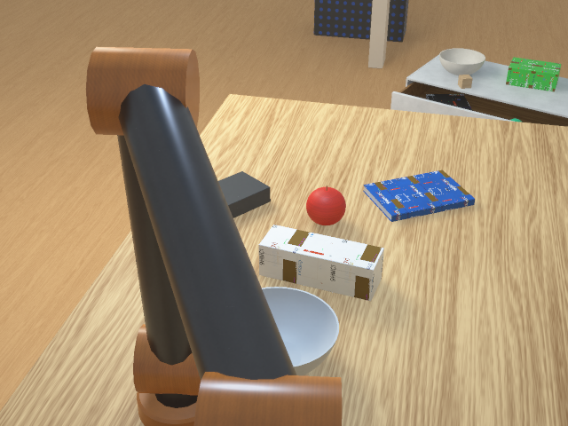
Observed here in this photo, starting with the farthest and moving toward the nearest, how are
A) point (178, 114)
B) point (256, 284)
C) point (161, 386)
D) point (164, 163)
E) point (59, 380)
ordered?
point (59, 380), point (161, 386), point (178, 114), point (164, 163), point (256, 284)

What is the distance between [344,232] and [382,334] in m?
0.305

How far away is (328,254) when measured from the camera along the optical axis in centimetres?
134.3

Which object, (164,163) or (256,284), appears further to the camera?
(164,163)

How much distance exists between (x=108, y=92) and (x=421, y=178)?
1.007 meters

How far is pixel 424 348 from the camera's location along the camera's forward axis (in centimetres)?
124.0

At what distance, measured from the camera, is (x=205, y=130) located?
1905 mm

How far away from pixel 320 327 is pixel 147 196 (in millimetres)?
580

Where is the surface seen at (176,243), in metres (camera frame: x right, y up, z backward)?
(-0.092, -0.026, -0.663)

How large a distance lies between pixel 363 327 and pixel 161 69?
2.126 feet

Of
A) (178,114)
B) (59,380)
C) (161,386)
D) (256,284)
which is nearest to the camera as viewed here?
(256,284)

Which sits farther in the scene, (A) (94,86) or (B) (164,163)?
(A) (94,86)

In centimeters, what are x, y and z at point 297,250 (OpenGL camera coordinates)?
(2.4, -6.5, -135.2)

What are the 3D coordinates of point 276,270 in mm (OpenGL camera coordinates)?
(-13, -101, -1382)

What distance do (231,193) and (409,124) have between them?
0.584 m

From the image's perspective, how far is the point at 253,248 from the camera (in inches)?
58.13

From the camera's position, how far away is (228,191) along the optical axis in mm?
1586

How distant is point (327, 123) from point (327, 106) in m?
0.102

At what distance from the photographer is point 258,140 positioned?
6.107 feet

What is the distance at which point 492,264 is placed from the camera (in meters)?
1.434

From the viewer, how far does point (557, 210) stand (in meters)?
1.597

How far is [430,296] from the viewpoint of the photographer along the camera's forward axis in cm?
135.2
